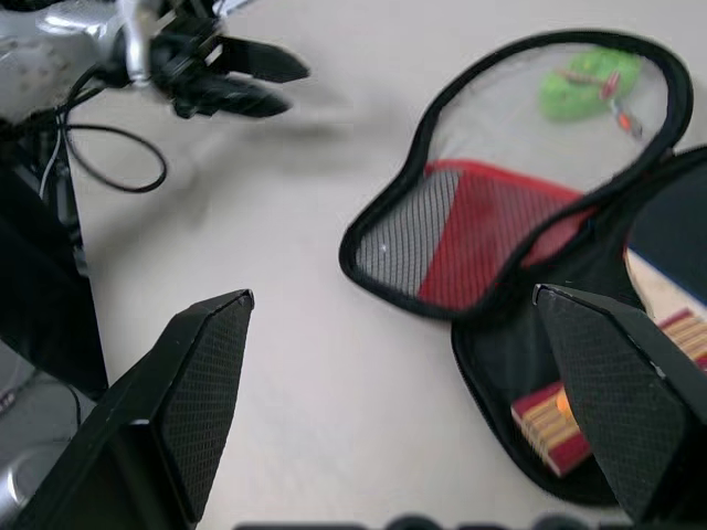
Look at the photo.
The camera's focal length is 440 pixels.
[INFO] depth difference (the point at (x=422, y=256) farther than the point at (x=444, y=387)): 49 mm
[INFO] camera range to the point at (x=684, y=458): 61 mm
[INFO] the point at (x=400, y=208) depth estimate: 314 mm
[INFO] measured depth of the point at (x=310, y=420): 244 mm
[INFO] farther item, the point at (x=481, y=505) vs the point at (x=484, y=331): The point at (x=484, y=331)
